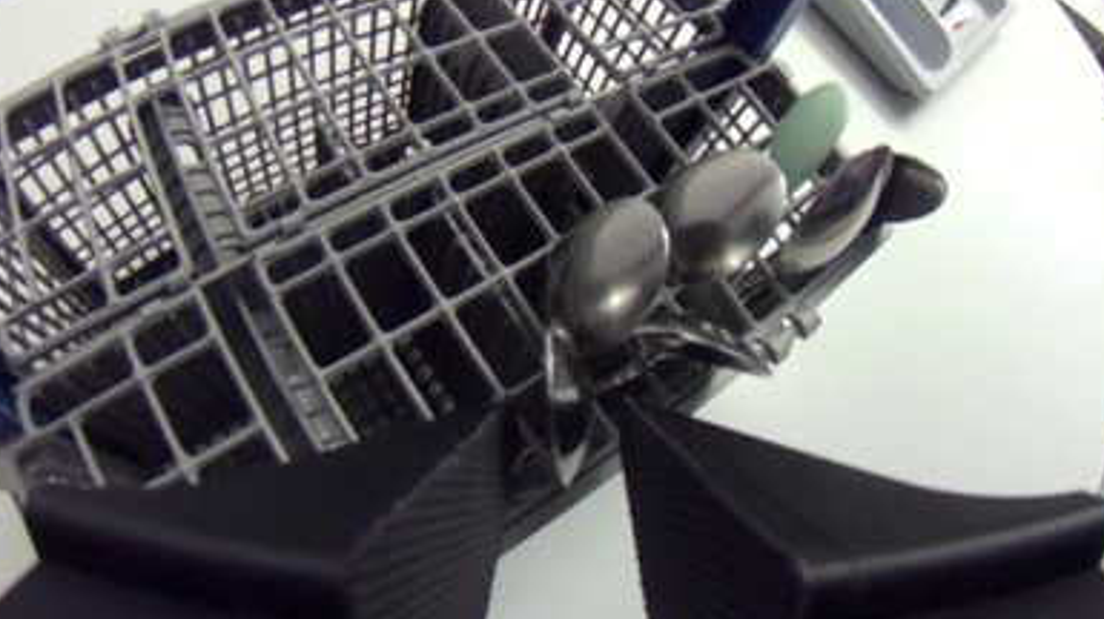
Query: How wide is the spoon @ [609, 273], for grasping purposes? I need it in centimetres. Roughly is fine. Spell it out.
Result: two centimetres
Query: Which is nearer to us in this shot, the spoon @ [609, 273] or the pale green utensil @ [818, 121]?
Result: the spoon
